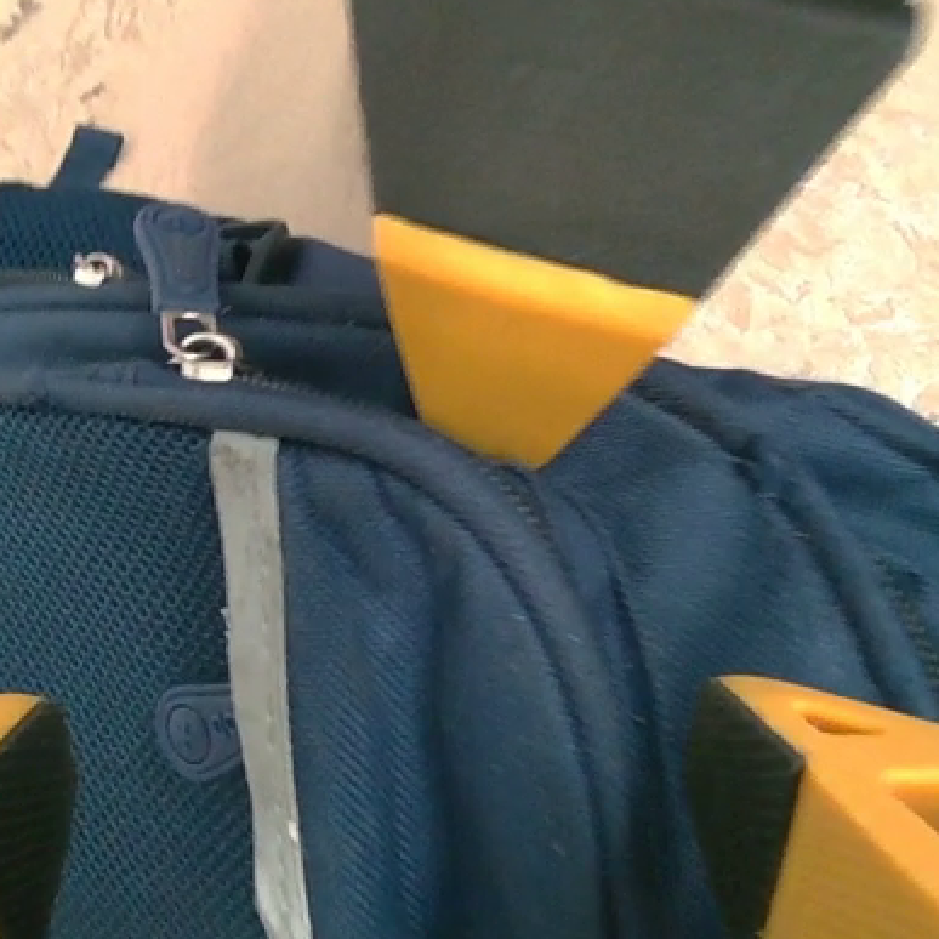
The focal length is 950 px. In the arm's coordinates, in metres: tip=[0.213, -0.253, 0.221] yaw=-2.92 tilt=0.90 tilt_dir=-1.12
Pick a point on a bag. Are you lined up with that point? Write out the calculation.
Bag: at (76, 445)
Where the gripper would land if lowered vertically: (414, 735)
Error right in the picture ≈ -0.049 m
Error up in the picture ≈ 0.040 m
Picture right, in the arm's axes = (cos(yaw), sin(yaw)) = (cos(-2.92), sin(-2.92)) = (-0.976, -0.220)
Picture up, in the arm's axes = (-sin(yaw), cos(yaw)) = (0.220, -0.976)
Move = error right × picture right + error up × picture up = -0.049 × (-0.976, -0.220) + 0.040 × (0.220, -0.976) = (0.057, -0.028) m
Goal = tip + move = (0.213, -0.253) + (0.057, -0.028) = (0.270, -0.281) m
Length of the move = √(0.057² + (-0.028)²) = 0.064 m
Lined up (within 0.02 m)? 0.064 ≥ 0.02, so no
